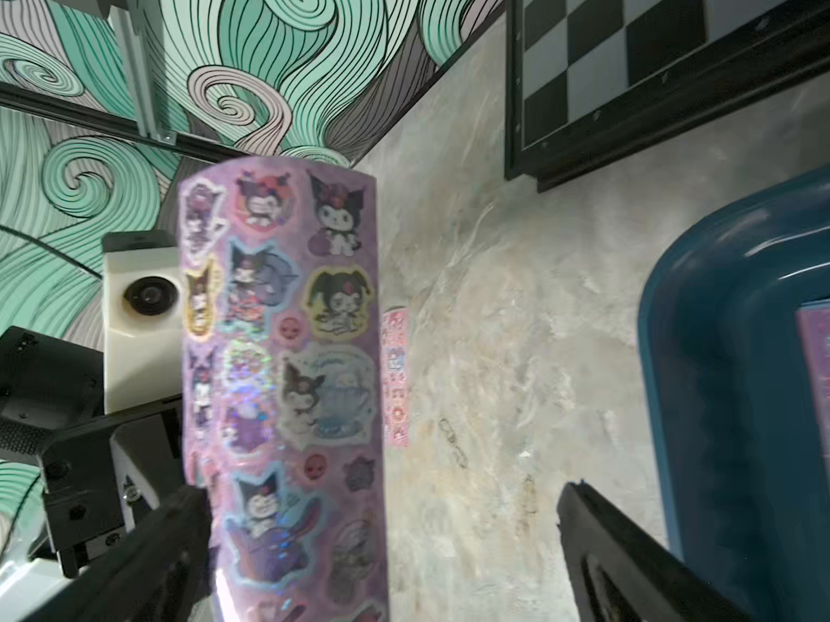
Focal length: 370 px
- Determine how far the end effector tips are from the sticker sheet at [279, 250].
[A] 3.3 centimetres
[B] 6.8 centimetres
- [B]
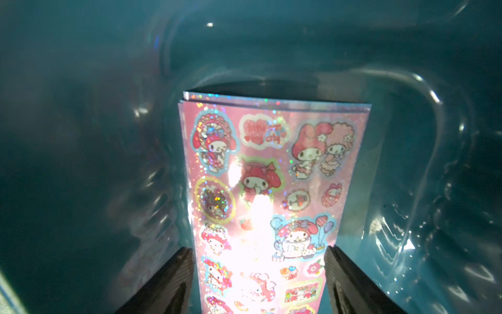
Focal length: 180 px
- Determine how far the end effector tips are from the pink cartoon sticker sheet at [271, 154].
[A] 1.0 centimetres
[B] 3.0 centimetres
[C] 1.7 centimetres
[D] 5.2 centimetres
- [D]
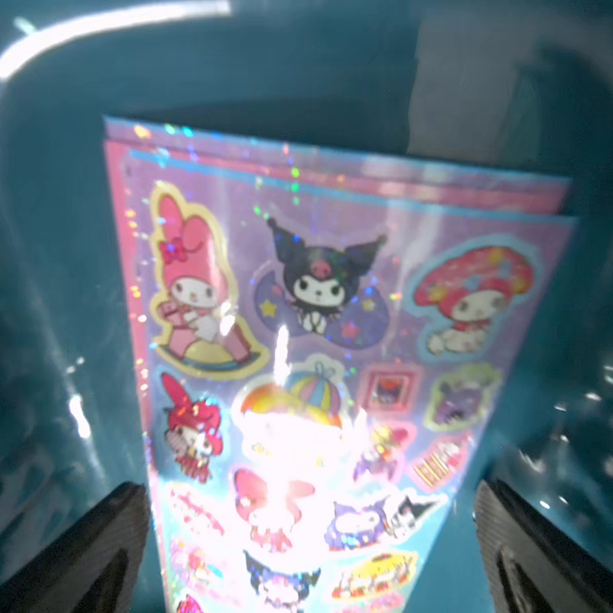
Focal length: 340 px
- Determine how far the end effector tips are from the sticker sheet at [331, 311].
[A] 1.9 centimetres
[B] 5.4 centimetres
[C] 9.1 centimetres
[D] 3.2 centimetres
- [B]
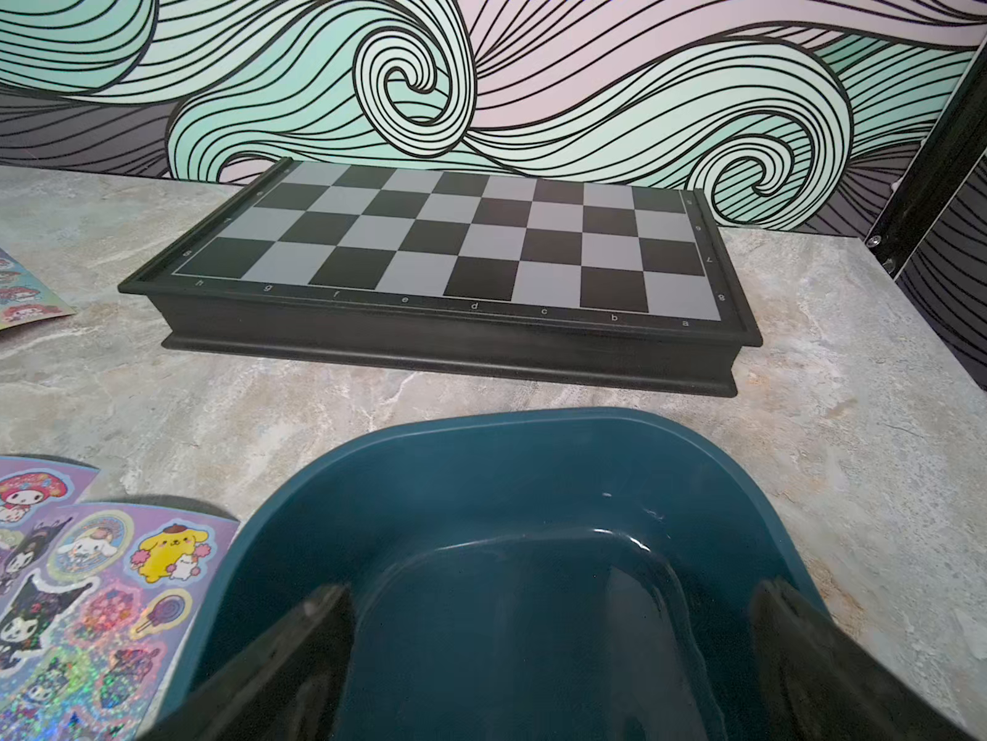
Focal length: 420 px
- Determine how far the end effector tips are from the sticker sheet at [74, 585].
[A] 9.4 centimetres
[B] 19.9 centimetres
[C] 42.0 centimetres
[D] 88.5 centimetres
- [B]
